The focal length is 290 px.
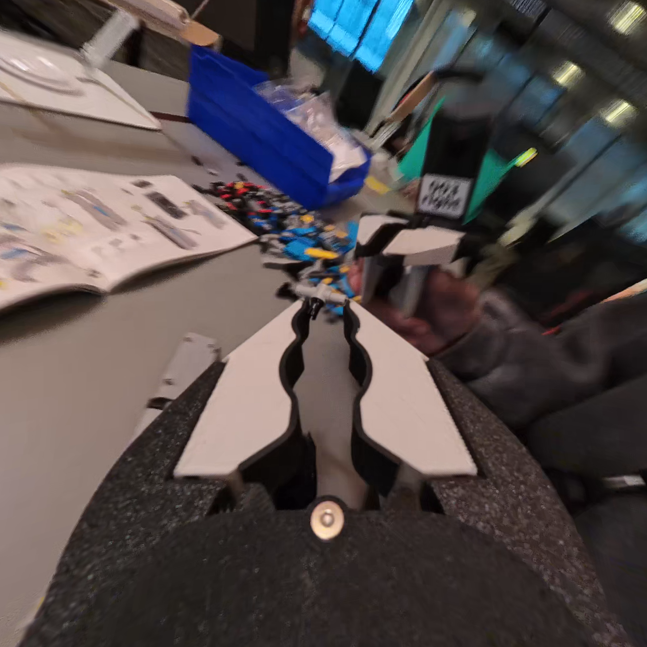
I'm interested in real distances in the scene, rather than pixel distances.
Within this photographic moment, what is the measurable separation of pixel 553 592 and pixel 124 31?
0.577 meters

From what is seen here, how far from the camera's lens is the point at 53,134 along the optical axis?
31.1 cm

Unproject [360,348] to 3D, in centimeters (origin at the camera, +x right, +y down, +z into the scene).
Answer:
(1.3, 0.9, 10.1)

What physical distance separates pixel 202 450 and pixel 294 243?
347 mm

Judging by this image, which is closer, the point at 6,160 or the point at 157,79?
the point at 6,160

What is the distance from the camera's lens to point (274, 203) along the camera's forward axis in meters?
0.446

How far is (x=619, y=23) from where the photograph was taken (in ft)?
10.738

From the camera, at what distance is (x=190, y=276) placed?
271 mm

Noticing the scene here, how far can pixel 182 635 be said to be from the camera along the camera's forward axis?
0.039 metres

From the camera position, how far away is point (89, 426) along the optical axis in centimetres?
16.0

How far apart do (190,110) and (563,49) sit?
6.030 metres

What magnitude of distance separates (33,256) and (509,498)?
0.871 ft

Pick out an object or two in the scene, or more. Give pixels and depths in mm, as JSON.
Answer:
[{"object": "black pin", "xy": [315, 310], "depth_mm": 134}, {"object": "grey table", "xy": [76, 396], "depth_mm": 166}, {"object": "grey panel", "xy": [186, 362], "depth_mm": 191}, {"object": "blue bin", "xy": [269, 139], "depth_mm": 470}]

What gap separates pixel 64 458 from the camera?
147 mm

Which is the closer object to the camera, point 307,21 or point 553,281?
point 553,281

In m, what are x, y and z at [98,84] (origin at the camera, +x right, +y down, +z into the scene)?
(-0.314, -0.335, 0.427)

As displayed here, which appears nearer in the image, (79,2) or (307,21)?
(79,2)

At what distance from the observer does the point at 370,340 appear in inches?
4.07
